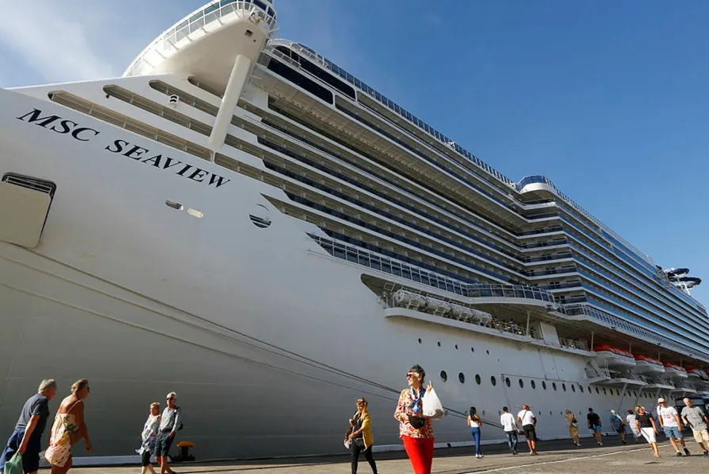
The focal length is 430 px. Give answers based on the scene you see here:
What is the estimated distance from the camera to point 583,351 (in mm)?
24316

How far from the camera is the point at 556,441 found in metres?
18.2

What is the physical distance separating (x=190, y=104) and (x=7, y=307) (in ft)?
24.0

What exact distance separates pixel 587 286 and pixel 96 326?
28.3 meters

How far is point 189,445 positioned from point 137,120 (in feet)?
24.8

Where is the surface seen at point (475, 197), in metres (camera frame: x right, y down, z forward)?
(6.91, -2.28, 25.11)

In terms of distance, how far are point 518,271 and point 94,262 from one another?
80.8 feet

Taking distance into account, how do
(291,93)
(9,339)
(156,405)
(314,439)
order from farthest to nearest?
1. (291,93)
2. (314,439)
3. (9,339)
4. (156,405)

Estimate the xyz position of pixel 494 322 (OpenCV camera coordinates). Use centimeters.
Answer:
(617, 378, 1941)

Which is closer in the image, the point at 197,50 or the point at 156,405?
the point at 156,405

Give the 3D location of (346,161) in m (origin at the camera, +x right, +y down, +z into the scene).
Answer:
(-0.34, -2.99, 16.95)

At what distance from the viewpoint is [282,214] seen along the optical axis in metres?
10.7

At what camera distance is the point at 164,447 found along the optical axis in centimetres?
564

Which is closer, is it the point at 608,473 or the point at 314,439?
the point at 608,473

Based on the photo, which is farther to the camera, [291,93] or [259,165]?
[291,93]

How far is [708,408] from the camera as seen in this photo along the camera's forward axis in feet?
102

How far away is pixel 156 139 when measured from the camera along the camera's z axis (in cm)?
1059

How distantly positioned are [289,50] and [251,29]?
4.52m

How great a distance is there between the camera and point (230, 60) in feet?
39.8

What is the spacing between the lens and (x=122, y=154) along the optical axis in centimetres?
835

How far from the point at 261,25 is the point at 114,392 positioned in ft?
32.2

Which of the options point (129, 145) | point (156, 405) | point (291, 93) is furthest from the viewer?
point (291, 93)

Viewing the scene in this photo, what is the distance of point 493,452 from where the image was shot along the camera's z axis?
40.2ft
